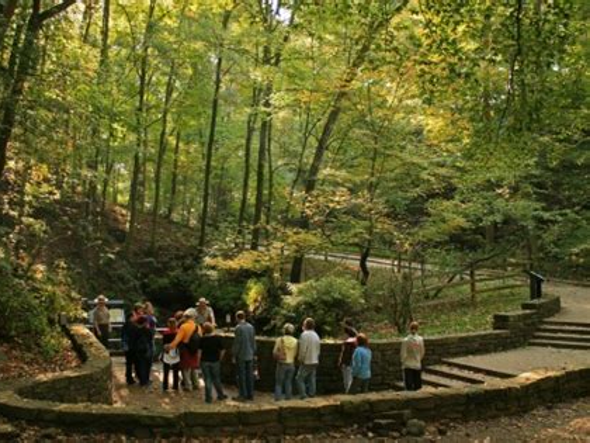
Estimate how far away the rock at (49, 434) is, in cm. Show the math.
Edges: (38, 437), (61, 437)
True size ≈ 23.2 cm
Size in pixels = 61 - 38 = 23 px
Focal length ≈ 610 px
Distance from the camera = focal length * true size / size in pixels = 610 * 23.2 / 23 = 615.3 cm
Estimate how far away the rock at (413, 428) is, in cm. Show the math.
Edges: (404, 427), (426, 427)
True size ≈ 25.3 cm
Size in pixels = 426 - 404 = 22 px
Distance from the camera = focal length * true size / size in pixels = 610 * 25.3 / 22 = 701.5 cm
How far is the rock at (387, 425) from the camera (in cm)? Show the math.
Edges: (371, 423), (400, 424)
True size ≈ 33.2 cm
Size in pixels = sqrt((400 - 371)^2 + (424 - 423)^2) = 29 px
Distance from the camera = focal length * true size / size in pixels = 610 * 33.2 / 29 = 698.3 cm
